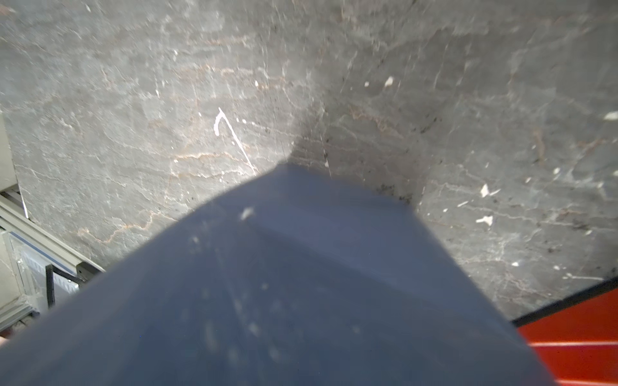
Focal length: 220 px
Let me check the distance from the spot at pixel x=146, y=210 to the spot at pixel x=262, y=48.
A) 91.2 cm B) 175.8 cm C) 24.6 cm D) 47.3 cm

C)

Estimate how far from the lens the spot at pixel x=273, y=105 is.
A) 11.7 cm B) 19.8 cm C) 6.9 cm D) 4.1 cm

B)

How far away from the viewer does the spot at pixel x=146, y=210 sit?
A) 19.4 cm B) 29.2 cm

B)

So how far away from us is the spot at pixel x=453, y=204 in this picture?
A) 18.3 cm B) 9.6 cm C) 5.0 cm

A)

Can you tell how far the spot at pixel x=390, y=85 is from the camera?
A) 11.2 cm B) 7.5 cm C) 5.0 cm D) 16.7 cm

D)

